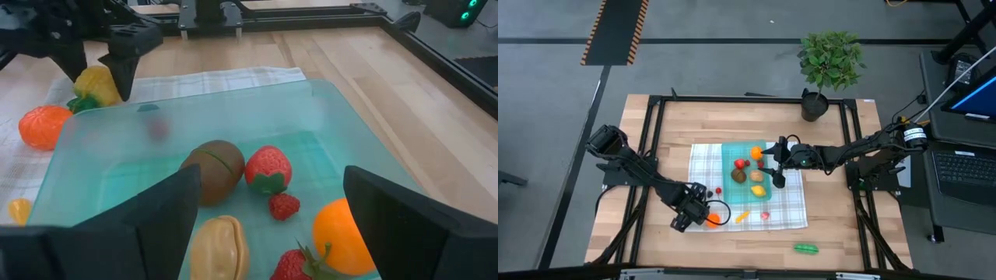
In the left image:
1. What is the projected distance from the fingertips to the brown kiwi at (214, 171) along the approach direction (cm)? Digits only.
9.5
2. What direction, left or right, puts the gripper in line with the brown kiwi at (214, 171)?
left
